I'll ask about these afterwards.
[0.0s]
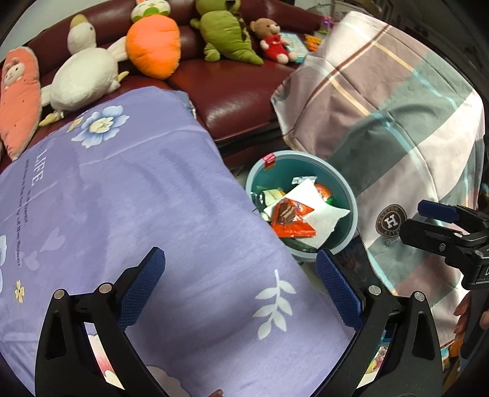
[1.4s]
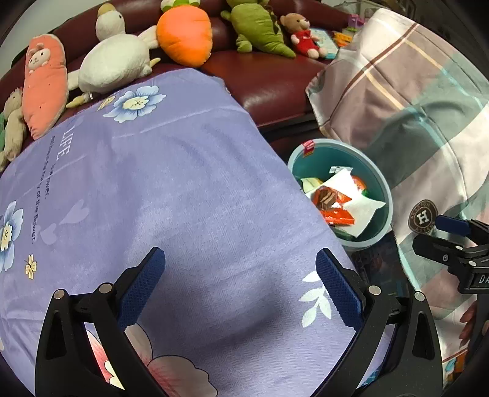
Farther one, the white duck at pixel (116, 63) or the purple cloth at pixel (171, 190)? The white duck
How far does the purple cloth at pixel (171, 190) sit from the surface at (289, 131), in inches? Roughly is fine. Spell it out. Twenty-one inches
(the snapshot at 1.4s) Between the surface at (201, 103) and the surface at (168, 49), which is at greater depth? The surface at (168, 49)
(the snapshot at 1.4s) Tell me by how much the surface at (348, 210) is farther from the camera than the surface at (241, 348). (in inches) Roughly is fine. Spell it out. Seven inches
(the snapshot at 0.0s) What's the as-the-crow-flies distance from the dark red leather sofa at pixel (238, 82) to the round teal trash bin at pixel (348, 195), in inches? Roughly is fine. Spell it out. Twenty inches
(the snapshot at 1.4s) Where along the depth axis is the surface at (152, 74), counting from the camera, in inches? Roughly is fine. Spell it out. Twenty inches
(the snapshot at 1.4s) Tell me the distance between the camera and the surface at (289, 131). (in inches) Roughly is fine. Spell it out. Twenty-five inches
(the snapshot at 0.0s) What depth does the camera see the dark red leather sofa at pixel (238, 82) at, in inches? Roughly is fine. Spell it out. Twenty-two inches
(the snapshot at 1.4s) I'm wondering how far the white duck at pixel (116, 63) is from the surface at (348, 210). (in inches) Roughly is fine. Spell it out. Twenty-seven inches
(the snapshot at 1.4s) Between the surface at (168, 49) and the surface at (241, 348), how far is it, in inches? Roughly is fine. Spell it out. Thirty-five inches
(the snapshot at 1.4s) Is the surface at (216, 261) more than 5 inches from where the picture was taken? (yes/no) Yes
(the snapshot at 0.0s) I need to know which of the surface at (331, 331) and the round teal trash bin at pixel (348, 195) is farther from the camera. The round teal trash bin at pixel (348, 195)
